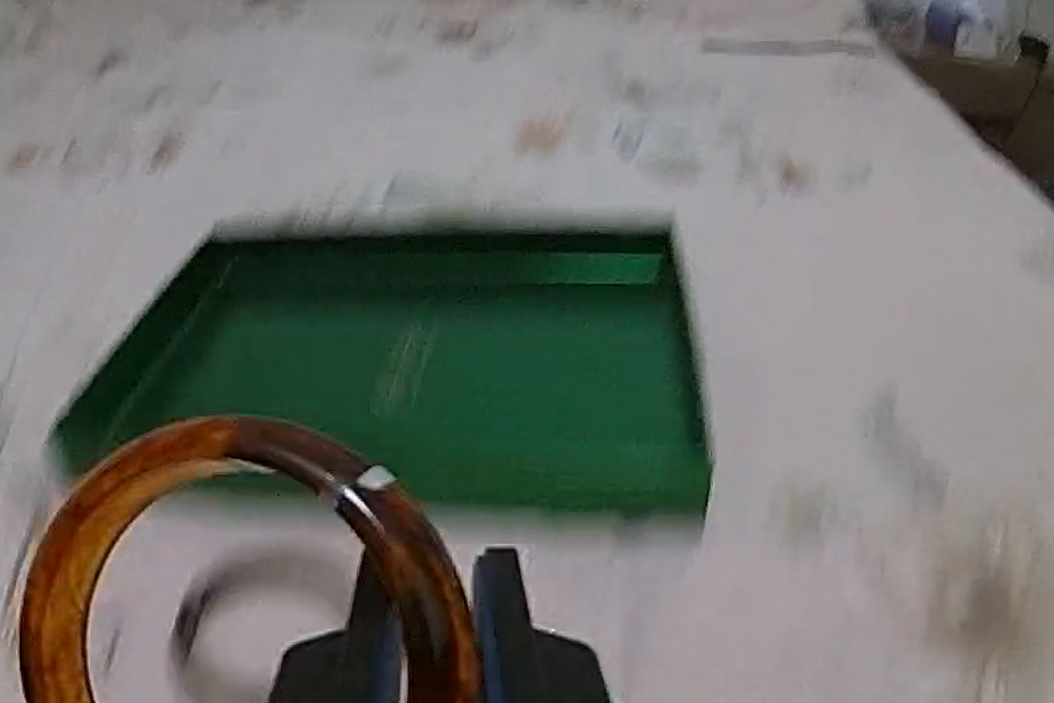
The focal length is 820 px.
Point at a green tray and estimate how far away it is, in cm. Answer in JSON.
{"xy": [505, 368], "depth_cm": 42.0}
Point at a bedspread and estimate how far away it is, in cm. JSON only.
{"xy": [984, 560], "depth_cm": 27.2}
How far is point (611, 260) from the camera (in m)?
0.486
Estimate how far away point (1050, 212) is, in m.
0.526
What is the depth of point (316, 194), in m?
0.619
